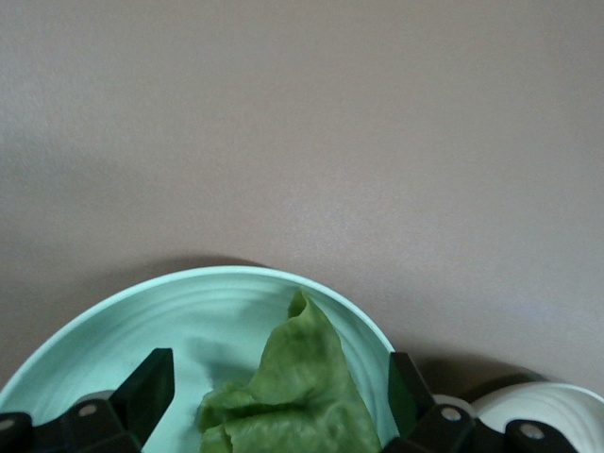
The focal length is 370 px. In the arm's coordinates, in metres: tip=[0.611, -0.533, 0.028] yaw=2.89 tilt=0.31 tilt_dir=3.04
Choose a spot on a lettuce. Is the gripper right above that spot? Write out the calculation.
Lettuce: at (293, 378)
Where the gripper would land: (281, 367)
Error right in the picture ~ 0.006 m
Error up in the picture ~ -0.007 m
Picture right, in the arm's axes = (cos(yaw), sin(yaw)) = (cos(2.89), sin(2.89)) = (-0.969, 0.249)
Picture up, in the arm's axes = (-sin(yaw), cos(yaw)) = (-0.249, -0.969)
Move = error right * picture right + error up * picture up = 0.006 * (-0.969, 0.249) + (-0.007) * (-0.249, -0.969) = (-0.004, 0.008) m
Goal = tip + move = (0.611, -0.533) + (-0.004, 0.008) = (0.607, -0.525) m
Length of the move = sqrt((-0.004)**2 + 0.008**2) = 0.009 m
Lined up (within 0.02 m)? 0.009 < 0.02, so yes
